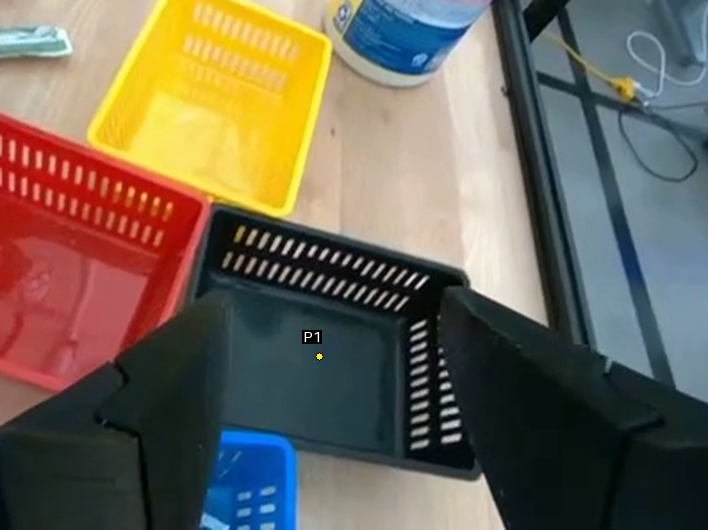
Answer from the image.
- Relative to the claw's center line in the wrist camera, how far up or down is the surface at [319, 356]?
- Down by 0.137 m.
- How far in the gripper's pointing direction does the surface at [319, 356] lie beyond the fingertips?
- About 0.186 m.
